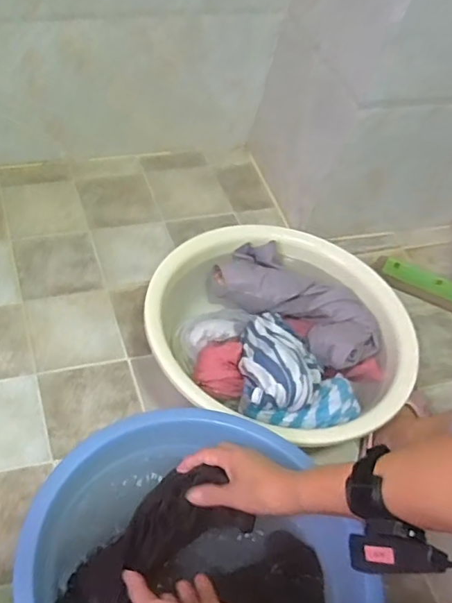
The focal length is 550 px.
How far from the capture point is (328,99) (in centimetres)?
97.3

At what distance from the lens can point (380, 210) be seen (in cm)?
115.4

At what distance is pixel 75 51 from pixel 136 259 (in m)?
0.386

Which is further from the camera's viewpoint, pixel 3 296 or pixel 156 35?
pixel 156 35

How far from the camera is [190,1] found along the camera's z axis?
1.003 meters

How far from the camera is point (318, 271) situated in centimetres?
94.9

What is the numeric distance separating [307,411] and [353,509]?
26.8cm

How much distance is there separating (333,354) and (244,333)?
0.414ft

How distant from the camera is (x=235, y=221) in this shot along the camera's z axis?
113.7 centimetres

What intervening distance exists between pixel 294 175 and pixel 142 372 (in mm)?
472

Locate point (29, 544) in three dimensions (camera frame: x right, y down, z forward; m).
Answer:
(-0.212, 0.263, 0.538)

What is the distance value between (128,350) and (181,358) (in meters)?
0.132

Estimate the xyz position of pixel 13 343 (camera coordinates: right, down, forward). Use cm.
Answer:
(-35.1, 7.0, 84.4)

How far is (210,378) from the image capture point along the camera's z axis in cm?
75.9

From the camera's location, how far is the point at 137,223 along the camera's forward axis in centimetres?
108.4

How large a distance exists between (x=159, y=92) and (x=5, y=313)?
0.546 m

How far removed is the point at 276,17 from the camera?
1.081 meters

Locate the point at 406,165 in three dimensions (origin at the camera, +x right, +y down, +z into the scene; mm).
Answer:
(302, -231, 1087)

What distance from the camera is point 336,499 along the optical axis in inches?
20.28
